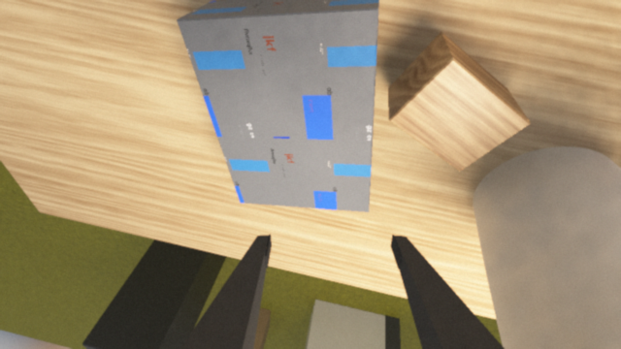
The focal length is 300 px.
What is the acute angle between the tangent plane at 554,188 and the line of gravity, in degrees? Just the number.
4
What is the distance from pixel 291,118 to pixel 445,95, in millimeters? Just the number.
99
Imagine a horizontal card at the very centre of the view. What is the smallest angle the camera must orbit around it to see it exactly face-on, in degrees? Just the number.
42
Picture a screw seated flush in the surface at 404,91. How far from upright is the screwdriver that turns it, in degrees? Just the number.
90
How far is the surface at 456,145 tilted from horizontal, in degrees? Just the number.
0
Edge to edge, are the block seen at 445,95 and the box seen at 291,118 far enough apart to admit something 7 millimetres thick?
Yes.
